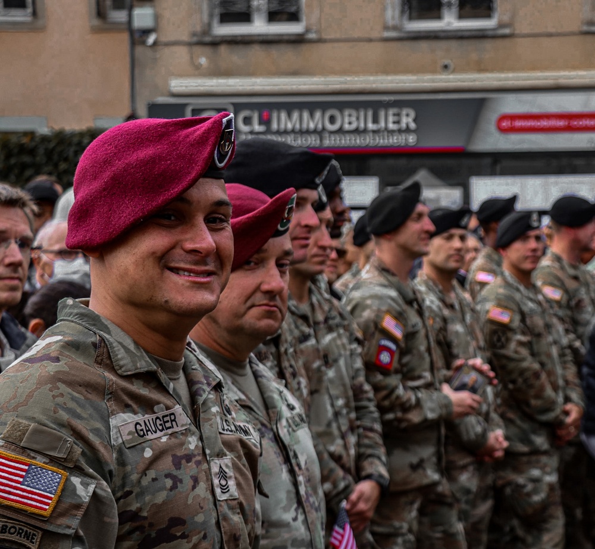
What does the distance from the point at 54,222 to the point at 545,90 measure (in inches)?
445

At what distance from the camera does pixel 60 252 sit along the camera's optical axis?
4.54m

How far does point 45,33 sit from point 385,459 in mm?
13276

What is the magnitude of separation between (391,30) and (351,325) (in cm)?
1146

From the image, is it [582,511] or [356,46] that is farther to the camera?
[356,46]

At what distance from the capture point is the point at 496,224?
8.09 metres

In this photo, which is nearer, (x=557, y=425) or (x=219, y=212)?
(x=219, y=212)

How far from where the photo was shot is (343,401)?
12.5 feet

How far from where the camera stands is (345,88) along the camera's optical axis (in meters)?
14.5

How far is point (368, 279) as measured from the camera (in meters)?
4.90

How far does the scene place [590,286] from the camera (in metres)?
7.73

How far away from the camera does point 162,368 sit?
1868 mm

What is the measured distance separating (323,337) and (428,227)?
1.63 metres

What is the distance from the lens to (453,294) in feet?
19.0

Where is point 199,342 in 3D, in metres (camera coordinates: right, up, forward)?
(-0.30, -0.21, 2.70)

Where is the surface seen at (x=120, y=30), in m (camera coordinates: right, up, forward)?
(-3.08, 4.25, 15.20)

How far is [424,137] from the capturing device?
1447cm

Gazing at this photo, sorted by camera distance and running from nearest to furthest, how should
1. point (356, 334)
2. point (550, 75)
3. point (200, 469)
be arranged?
point (200, 469), point (356, 334), point (550, 75)

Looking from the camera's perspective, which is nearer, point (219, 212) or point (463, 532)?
point (219, 212)

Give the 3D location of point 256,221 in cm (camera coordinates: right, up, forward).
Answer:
(-13, 17, 272)

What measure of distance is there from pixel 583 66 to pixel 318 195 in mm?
11849

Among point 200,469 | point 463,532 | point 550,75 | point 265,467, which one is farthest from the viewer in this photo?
point 550,75

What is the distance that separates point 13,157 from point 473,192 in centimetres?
729
